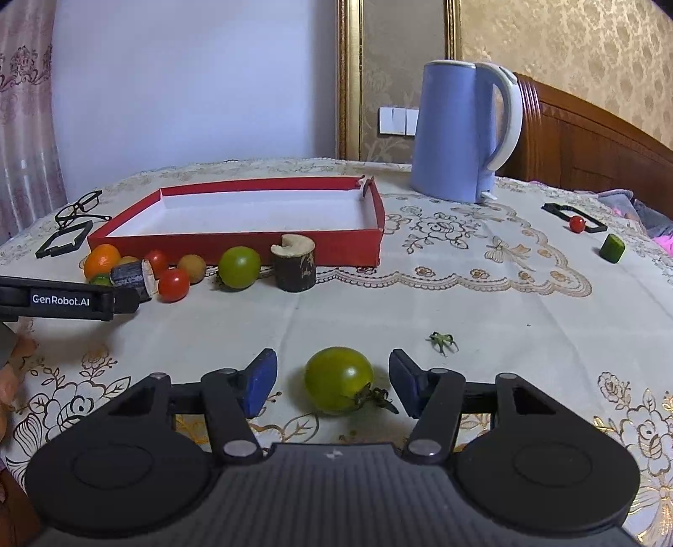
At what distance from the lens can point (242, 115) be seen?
0.942 meters

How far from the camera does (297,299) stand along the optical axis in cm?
23.6

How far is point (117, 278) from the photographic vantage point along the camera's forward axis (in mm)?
207

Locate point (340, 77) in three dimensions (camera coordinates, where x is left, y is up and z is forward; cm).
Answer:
(-2.5, 62.0, 81.9)

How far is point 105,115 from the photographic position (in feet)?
2.838

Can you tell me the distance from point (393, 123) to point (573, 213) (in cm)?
63.5

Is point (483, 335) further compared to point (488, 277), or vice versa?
point (488, 277)

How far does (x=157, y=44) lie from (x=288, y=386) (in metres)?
1.252

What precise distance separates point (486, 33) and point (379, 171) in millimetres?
816

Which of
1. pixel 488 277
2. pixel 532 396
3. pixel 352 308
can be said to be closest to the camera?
pixel 532 396

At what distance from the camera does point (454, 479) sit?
1.83 inches

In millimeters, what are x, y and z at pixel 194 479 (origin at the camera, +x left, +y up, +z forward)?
(25, -36, 45)

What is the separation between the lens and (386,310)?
22.2 cm

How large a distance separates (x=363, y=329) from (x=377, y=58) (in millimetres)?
943

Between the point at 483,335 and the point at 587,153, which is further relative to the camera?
the point at 587,153

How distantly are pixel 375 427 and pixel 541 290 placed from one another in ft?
0.678

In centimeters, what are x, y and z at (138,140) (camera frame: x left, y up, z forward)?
(72.8, 52.7, 93.6)

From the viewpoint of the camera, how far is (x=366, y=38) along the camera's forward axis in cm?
76.5

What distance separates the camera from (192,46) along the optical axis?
796 mm

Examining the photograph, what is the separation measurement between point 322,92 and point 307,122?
11.7 cm

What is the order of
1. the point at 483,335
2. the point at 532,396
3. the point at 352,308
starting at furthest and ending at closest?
the point at 352,308 → the point at 483,335 → the point at 532,396

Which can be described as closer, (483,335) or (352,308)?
(483,335)

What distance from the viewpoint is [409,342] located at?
191mm
